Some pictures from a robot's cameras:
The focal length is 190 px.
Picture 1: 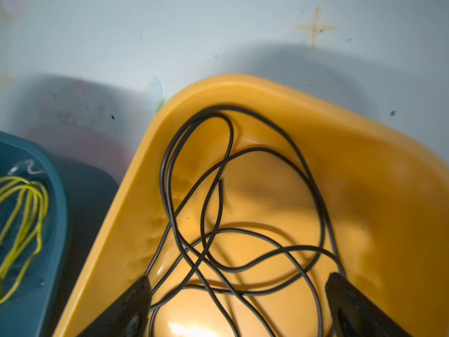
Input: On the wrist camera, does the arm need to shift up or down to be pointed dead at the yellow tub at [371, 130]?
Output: Up
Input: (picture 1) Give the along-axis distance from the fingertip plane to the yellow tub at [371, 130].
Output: Around 2.5 centimetres
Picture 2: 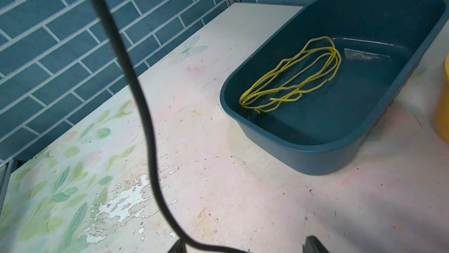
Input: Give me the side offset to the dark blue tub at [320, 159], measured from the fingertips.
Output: 6.5 centimetres to the right
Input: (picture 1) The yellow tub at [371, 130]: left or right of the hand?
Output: Right
